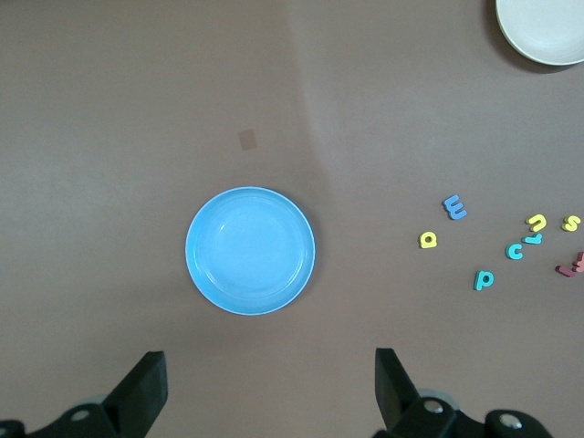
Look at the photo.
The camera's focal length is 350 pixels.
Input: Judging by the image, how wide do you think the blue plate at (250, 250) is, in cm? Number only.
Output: 19.8
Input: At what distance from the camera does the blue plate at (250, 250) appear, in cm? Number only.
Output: 55.9
